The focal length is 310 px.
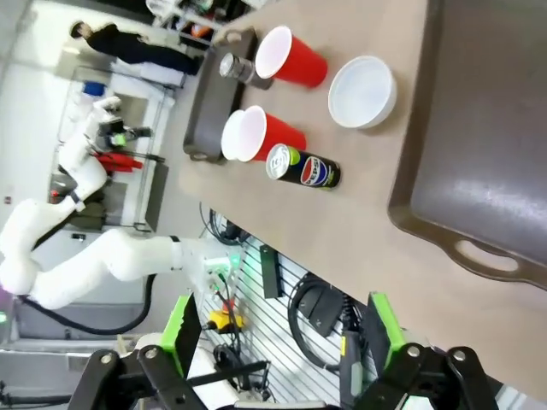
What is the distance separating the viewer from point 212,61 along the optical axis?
2.951ft

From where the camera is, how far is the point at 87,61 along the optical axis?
2780 millimetres

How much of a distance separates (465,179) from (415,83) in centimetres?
14.3

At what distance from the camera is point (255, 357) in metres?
0.860

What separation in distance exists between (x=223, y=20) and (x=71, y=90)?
75.57 inches

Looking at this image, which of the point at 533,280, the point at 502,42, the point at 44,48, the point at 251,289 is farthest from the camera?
the point at 44,48

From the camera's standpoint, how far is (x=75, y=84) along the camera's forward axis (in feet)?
9.262

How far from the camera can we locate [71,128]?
3012 mm

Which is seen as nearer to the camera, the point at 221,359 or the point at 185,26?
the point at 221,359

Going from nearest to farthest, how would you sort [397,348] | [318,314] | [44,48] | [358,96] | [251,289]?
1. [397,348]
2. [358,96]
3. [318,314]
4. [251,289]
5. [44,48]

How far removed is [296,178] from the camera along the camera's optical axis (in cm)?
43.8

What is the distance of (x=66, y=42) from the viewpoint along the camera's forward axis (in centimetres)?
254.6

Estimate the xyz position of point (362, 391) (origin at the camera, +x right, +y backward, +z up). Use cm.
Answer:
(17.7, -55.4, -37.4)

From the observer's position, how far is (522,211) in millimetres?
269

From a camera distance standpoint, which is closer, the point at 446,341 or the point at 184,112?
the point at 446,341

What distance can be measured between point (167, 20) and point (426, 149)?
299.6 centimetres

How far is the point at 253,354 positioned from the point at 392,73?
32.22 inches

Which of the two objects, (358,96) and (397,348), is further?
(358,96)

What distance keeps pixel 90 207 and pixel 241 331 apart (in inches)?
136.89

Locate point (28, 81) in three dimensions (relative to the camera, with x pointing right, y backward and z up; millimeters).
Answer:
(-2816, -2467, 1472)

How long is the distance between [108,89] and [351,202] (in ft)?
12.012

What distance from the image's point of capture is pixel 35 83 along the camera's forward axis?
2.525 m

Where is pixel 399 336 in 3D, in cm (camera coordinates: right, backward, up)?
(4.3, -9.8, -4.4)
